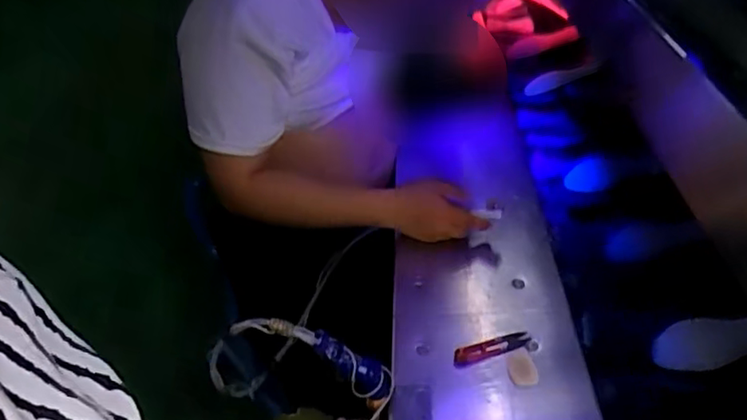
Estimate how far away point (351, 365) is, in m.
0.629
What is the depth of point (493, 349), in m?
0.747
